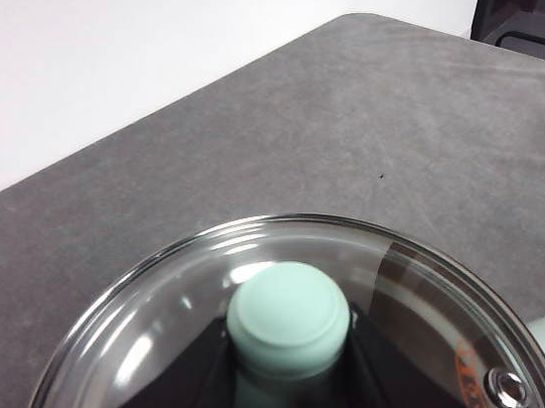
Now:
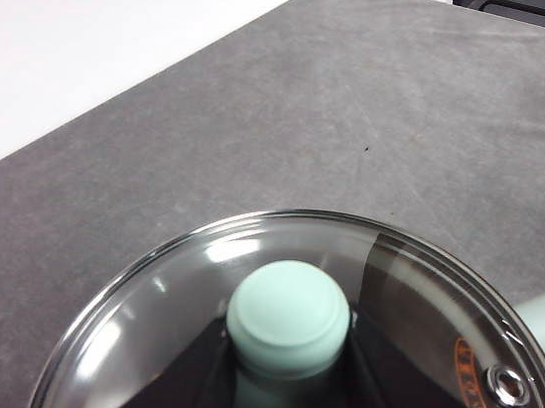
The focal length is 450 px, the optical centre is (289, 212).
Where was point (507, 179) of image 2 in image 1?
[518, 211]
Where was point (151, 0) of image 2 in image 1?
[182, 29]
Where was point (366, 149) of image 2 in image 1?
[381, 176]
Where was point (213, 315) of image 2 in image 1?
moved
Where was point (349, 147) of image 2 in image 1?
[365, 174]
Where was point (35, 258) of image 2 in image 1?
[63, 268]
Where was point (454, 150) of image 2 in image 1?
[466, 181]
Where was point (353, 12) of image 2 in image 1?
[373, 44]
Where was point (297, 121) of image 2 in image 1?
[315, 147]
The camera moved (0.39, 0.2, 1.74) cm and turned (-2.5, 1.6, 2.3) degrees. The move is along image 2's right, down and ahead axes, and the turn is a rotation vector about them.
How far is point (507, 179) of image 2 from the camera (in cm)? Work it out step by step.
Same point in image 1: (518, 211)
Lens distortion: small
Corrected for the turn = (518, 211) rotated by (2.5, -1.6, -2.3) degrees = (502, 183)
Shift in x = 502 - 507 = -5 px, too small to triangulate
Depth ≈ 41.3 cm
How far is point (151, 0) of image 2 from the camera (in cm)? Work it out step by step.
Same point in image 1: (182, 29)
Lens distortion: small
Corrected for the turn = (182, 29) rotated by (2.5, -1.6, -2.3) degrees = (159, 9)
Shift in y = 9 - 0 = 9 px, too small to triangulate
Depth ≈ 51.2 cm
